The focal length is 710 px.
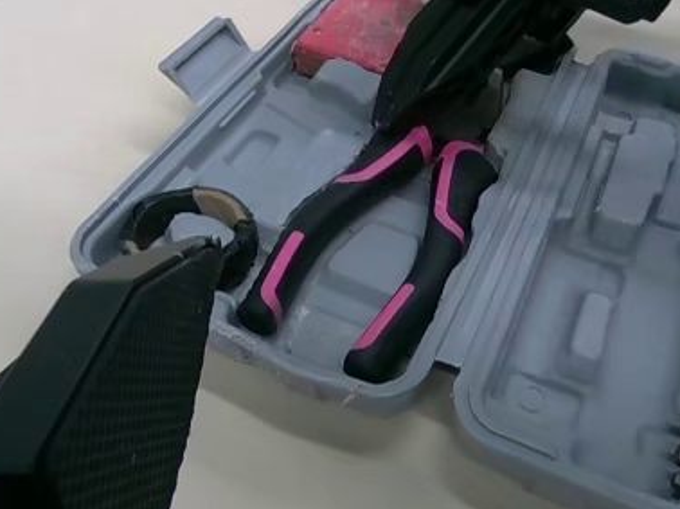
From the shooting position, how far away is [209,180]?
0.258m

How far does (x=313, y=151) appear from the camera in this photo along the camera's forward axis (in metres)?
0.262

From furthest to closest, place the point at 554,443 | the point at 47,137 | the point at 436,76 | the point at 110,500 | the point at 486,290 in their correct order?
the point at 47,137 → the point at 436,76 → the point at 486,290 → the point at 554,443 → the point at 110,500

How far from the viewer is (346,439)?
20.0cm

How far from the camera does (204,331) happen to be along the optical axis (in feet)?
0.326

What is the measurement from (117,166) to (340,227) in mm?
97

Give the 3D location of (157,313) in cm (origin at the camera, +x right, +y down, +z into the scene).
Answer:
(-2.0, 0.6, 8.0)

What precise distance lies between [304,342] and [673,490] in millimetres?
108

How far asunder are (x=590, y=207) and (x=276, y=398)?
125 mm

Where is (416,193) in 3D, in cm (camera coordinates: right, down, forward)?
(2.7, -2.3, 25.6)

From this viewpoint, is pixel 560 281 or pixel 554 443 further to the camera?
pixel 560 281

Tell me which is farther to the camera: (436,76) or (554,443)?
(436,76)

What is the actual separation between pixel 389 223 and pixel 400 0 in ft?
0.399

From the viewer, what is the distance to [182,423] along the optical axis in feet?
0.301

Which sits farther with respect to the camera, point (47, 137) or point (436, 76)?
point (47, 137)

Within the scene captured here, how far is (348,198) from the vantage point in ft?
0.786

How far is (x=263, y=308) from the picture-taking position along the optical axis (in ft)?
0.683

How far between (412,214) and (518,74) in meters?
0.085

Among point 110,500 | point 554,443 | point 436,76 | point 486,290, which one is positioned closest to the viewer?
point 110,500

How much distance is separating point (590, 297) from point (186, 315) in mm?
161

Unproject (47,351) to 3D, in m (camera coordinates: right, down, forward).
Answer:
(-0.027, 0.009, 0.069)

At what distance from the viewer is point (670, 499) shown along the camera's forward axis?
0.587ft

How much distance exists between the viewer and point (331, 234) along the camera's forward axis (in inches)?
9.36
